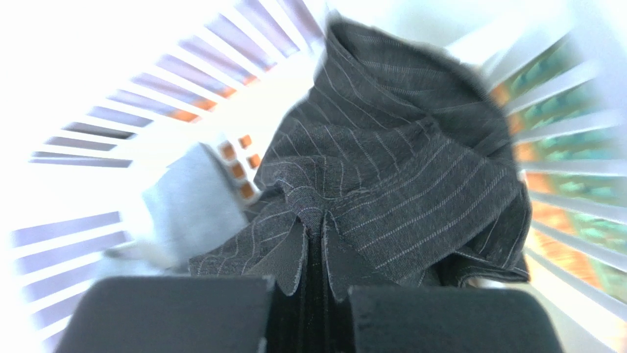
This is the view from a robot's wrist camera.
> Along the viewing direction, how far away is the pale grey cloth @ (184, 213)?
Relative to the camera, the pale grey cloth @ (184, 213) sits at a depth of 0.289 m.
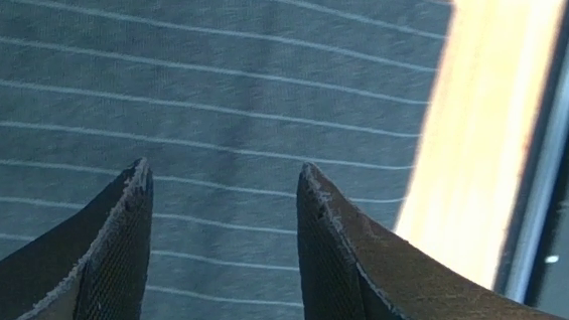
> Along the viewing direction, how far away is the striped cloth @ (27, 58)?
Relative to the camera, the striped cloth @ (27, 58) sits at a depth of 0.203 m.
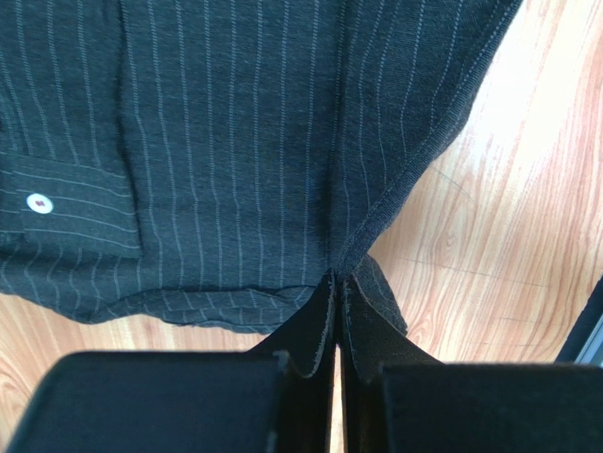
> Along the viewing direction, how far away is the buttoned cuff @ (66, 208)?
Relative to the camera, the buttoned cuff @ (66, 208) sits at a depth of 0.219 m.
